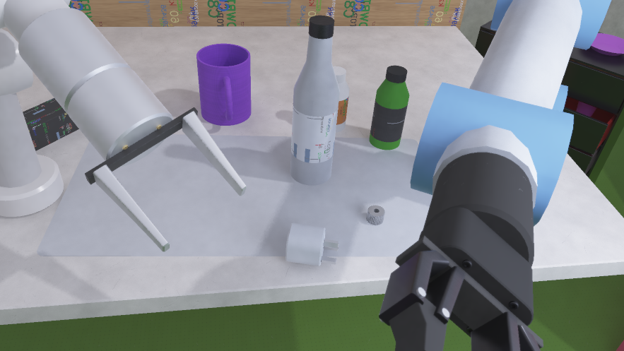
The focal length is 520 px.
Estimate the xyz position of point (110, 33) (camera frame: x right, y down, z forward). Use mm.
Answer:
(-419, -296, 1089)

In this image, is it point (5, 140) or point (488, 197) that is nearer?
point (488, 197)

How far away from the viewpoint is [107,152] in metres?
0.437

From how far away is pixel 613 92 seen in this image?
1.626 meters

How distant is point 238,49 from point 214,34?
0.300 meters

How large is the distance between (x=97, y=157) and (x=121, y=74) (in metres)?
0.354

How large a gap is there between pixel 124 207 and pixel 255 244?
0.237 meters

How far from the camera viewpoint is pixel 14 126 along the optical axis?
611 millimetres

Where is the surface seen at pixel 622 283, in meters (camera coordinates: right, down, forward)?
(1.042, 0.363, 1.759)

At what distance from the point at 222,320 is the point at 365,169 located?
95.2 centimetres

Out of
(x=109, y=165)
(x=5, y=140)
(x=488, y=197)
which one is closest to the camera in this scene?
(x=488, y=197)

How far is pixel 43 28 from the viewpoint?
44.6 centimetres

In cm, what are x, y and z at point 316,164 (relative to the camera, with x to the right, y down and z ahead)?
(0.6, -1.6, 71.9)

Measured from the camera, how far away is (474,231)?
29.6 cm

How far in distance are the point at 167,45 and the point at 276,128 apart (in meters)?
0.367

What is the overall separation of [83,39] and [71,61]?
0.082ft

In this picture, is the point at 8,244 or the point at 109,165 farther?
the point at 8,244

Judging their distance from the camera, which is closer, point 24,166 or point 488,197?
point 488,197

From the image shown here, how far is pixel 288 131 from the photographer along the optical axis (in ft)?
2.772

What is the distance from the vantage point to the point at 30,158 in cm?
64.7

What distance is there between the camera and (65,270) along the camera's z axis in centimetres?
59.8

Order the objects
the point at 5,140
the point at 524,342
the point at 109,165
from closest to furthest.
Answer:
1. the point at 524,342
2. the point at 109,165
3. the point at 5,140

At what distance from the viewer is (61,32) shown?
447mm
